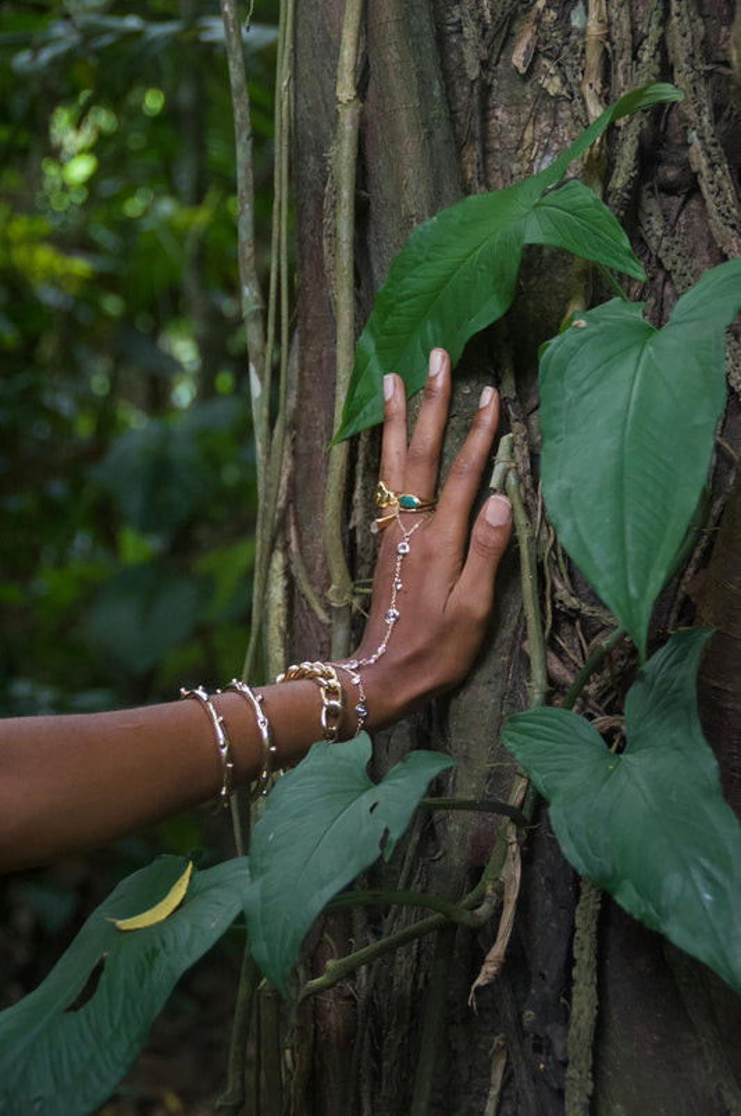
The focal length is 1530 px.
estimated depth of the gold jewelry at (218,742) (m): 0.757
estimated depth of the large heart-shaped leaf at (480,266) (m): 0.770
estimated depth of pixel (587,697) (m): 0.766
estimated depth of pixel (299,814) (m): 0.667
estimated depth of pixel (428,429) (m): 0.812
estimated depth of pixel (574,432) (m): 0.625
